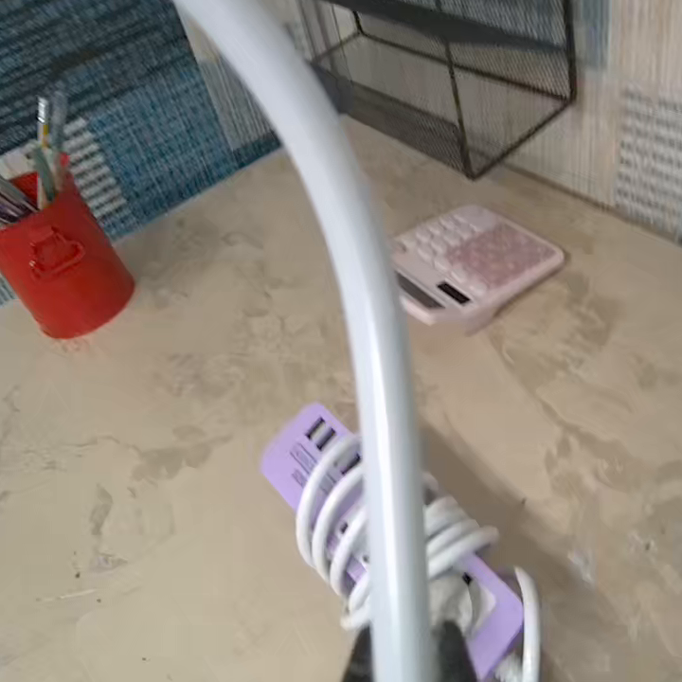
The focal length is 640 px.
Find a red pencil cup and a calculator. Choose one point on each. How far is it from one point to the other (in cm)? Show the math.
Red pencil cup: pixel (58, 260), depth ~ 54.9 cm
Calculator: pixel (468, 260), depth ~ 51.5 cm
Difference in the image plane ~ 34.9 cm
Depth difference = 54.9 - 51.5 = 3.4 cm
Straight-line distance = sqrt(difference in the image plane**2 + depth difference**2) = sqrt(34.9**2 + 3.4**2) = 35.1 cm
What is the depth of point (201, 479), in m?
0.443
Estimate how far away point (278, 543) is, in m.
0.395
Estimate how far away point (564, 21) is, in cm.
50.6
